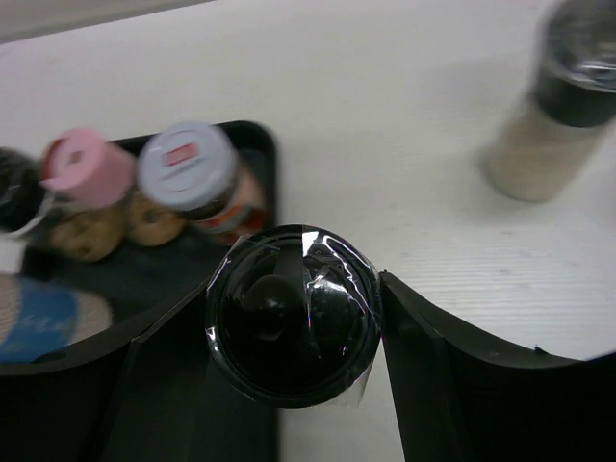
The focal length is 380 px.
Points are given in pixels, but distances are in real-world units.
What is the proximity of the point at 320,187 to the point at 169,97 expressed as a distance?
0.199m

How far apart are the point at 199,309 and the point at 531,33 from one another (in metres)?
0.372

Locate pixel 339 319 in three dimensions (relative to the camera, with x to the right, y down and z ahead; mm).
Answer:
(9, 26, 119)

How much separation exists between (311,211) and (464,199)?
12.2cm

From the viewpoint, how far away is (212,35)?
410 mm

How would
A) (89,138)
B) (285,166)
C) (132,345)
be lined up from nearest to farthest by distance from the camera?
(132,345)
(89,138)
(285,166)

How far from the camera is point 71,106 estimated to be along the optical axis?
420mm

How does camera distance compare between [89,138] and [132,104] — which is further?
[132,104]

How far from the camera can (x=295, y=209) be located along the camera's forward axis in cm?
32.2

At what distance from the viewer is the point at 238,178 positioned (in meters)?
0.259

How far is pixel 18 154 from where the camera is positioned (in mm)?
264

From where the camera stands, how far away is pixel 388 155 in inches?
12.62

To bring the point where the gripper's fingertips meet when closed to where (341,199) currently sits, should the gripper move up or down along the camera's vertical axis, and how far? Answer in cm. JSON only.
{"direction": "up", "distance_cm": 4.8}

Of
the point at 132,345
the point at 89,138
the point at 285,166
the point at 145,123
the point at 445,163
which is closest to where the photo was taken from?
the point at 132,345

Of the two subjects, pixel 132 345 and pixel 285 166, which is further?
pixel 285 166

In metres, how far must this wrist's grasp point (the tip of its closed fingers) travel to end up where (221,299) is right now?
0.035

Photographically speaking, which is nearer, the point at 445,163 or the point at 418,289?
the point at 418,289

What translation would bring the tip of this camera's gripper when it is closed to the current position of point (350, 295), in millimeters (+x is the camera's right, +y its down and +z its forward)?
(18, 0, -27)

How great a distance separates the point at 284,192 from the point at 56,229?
0.180m

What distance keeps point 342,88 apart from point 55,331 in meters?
0.308

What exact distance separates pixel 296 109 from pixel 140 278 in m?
0.209

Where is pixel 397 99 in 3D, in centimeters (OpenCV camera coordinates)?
(7.9, -12.0, 33.6)

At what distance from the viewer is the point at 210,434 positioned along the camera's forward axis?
0.278 metres

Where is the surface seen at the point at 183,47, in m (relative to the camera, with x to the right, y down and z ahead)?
(-0.139, -0.206, 0.413)

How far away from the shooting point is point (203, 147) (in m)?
0.243

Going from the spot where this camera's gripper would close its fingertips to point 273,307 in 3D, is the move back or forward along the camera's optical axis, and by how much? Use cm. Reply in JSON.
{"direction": "back", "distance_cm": 3.5}

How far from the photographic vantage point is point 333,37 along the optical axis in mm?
375
